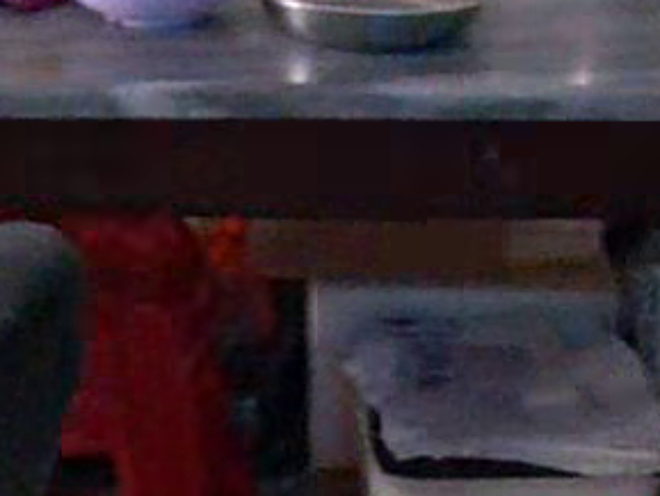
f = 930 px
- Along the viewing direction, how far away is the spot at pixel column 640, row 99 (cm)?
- approx. 49.5 centimeters
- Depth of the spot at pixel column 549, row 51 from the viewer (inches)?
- approx. 21.6 inches
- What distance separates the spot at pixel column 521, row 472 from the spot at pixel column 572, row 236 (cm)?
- approx. 31.6 centimeters
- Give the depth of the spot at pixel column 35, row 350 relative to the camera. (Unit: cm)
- approx. 8.5 centimeters
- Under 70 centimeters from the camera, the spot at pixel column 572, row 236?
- nope
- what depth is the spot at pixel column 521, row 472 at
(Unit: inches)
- approx. 36.5 inches
